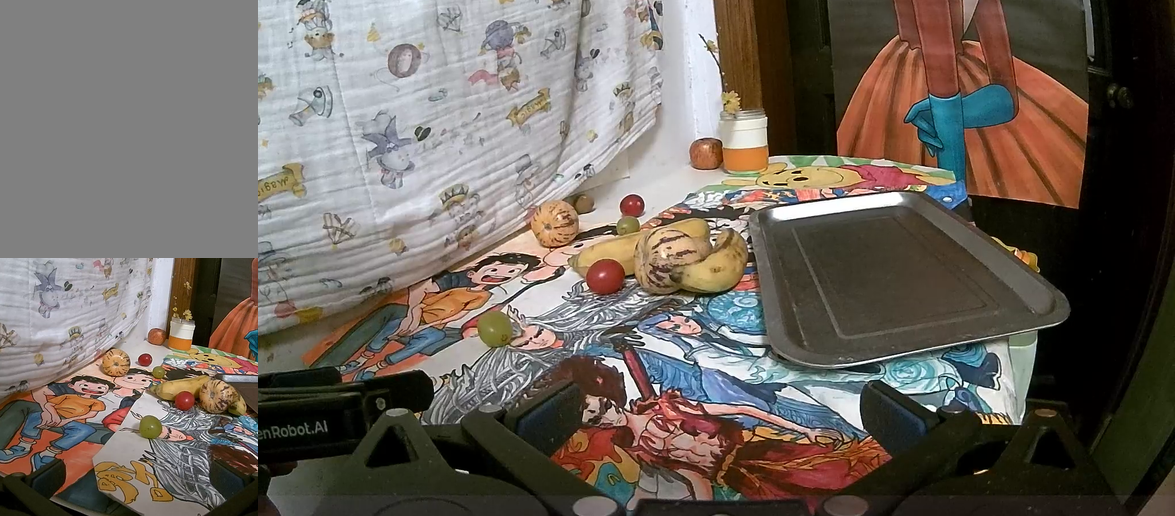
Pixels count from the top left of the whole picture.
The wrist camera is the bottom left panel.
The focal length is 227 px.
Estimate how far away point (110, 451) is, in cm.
21.5
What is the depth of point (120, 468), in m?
0.188
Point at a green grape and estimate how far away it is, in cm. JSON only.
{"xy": [150, 427], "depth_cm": 24.3}
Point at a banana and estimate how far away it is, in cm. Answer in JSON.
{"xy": [179, 386], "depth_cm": 34.0}
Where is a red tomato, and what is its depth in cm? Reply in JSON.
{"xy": [184, 400], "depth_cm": 31.7}
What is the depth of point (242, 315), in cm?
86.7
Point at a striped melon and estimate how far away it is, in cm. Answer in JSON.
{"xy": [216, 396], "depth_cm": 31.1}
